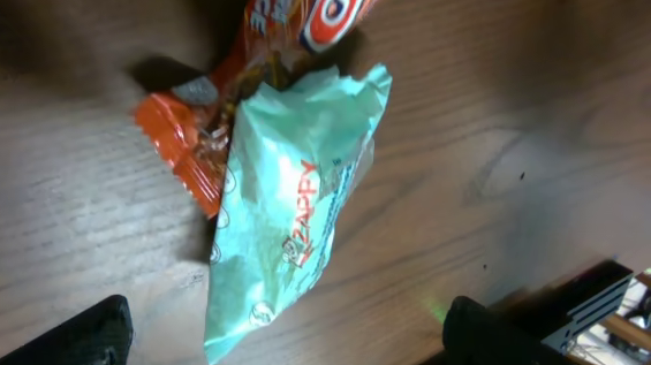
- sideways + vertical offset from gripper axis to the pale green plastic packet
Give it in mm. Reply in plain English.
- 7 millimetres right and 35 millimetres up, roughly.
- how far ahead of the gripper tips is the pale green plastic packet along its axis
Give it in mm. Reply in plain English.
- 45 millimetres.
